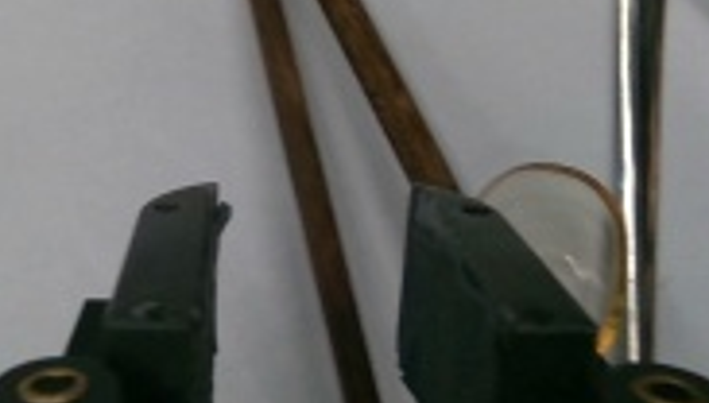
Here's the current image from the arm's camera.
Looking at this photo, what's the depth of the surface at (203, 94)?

15.8cm

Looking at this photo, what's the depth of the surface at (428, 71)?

16.2cm

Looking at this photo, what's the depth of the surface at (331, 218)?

14.9cm

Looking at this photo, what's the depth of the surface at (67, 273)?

14.2cm

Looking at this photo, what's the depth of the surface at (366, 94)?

15.9cm

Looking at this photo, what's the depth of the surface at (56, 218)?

14.6cm

